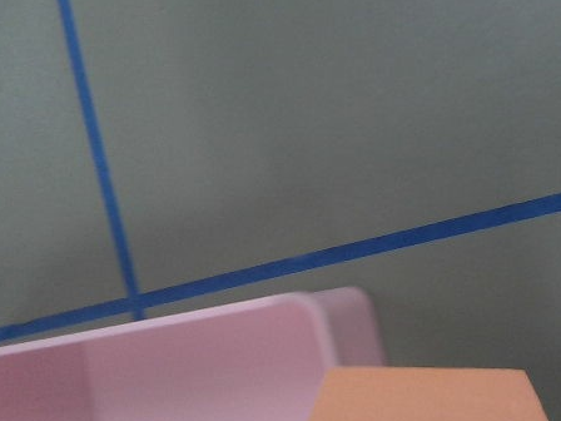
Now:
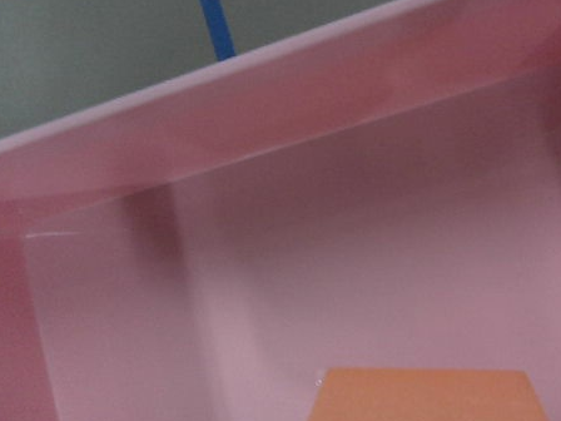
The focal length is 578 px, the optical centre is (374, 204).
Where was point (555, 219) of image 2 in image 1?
hidden
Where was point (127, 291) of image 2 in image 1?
[44, 411]
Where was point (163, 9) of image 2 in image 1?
[81, 211]
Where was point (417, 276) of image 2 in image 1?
out of view
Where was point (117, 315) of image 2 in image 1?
out of view
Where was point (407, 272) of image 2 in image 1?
out of view
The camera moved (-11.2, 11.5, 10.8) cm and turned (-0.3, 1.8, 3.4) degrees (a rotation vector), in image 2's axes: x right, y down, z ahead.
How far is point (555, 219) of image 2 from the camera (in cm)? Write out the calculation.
Same point in image 1: hidden, so can't triangulate
Depth by eye ~ 24.7 cm
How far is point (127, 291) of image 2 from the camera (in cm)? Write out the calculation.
Same point in image 1: (44, 411)
Lens distortion: small
With the camera's turn undone = (44, 411) rotated by (0.3, -1.8, -3.4) degrees = (33, 431)
Shift in y = 431 - 291 = 140 px
Pixels from centre = 431 - 204 = 227 px
Depth = (focal length * move down - pixels from centre * move ahead) / shift = (578 * 11.5 - 227 * 10.8) / 140 = (6647 - 2451.6) / 140 = 4195.4 / 140 = 30.0 cm
